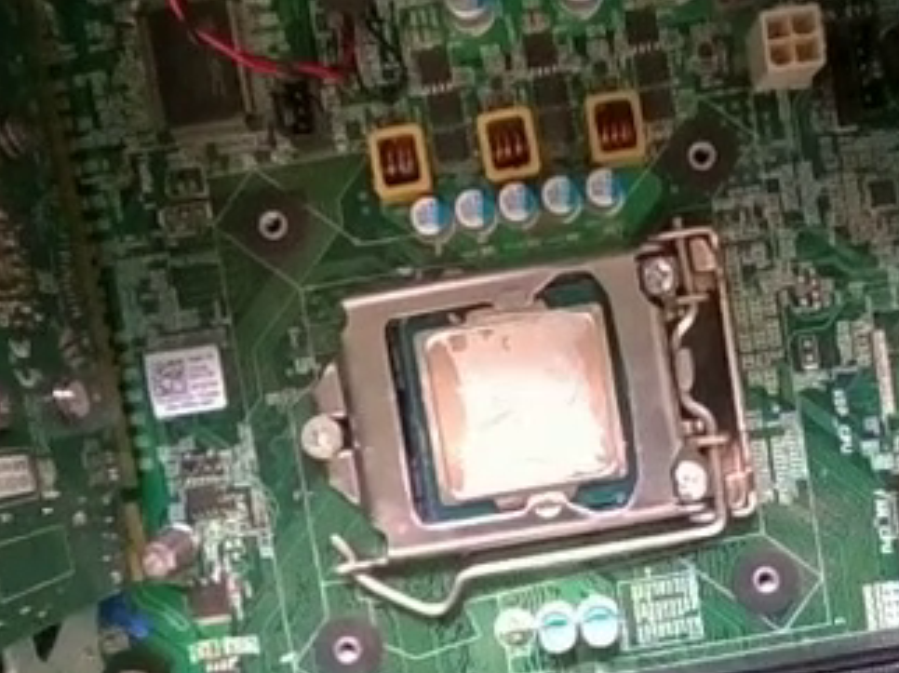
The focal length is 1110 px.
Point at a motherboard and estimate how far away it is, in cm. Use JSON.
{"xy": [406, 230], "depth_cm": 19.0}
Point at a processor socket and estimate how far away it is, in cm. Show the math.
Position in the image: (540, 406)
Opposite edges: (327, 469), (737, 386)
Apparent size = √((737 − 327)² + (469 − 386)²) = 418 px
Real size ≈ 7.3 cm
Distance = focal length × real size ÷ apparent size = 1110 × 7.3 ÷ 418 = 19.4 cm
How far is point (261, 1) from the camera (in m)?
0.188
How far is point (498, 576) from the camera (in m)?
0.194
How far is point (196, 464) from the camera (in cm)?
19.3
